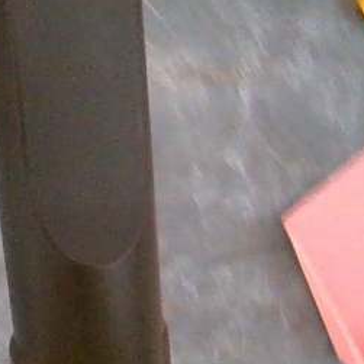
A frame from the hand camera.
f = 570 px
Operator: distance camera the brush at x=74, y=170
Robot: 6.6 cm.
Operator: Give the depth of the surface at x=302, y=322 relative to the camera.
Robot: 31.5 cm.
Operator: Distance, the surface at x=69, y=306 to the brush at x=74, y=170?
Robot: 1.7 cm.
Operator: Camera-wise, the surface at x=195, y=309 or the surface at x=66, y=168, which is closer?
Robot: The surface at x=66, y=168.
